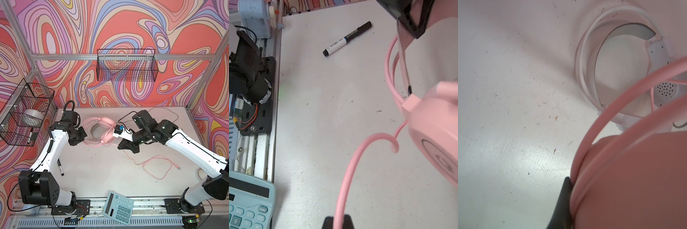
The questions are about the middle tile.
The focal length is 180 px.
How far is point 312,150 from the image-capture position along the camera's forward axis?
386mm

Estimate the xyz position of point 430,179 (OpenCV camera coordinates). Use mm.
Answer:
(161, 114, 342)

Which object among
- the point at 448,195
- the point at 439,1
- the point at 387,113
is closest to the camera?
the point at 439,1

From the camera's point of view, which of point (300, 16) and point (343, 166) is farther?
point (300, 16)

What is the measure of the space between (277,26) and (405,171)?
1.598ft

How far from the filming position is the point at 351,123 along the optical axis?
401 millimetres

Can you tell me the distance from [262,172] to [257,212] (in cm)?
7.7

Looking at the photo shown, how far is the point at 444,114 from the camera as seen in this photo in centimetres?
13.2

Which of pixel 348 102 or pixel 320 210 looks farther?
pixel 348 102

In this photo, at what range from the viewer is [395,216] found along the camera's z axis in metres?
0.324

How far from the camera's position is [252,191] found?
0.332 m

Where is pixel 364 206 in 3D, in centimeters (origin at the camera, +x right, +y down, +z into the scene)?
(3.7, 16.1, 33.5)

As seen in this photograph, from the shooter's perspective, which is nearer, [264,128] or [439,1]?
[439,1]

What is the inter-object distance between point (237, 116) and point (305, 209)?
250 mm

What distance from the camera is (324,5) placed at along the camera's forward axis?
24.03 inches

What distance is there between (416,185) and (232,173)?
0.342 m

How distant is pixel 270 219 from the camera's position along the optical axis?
0.328m

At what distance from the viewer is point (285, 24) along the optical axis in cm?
54.0

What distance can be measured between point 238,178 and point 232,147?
0.330 ft

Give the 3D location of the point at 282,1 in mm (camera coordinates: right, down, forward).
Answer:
(-193, -330, 580)

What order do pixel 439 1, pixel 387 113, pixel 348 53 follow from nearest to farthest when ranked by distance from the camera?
pixel 439 1, pixel 387 113, pixel 348 53

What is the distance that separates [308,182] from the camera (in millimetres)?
362

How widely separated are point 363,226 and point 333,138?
165 millimetres
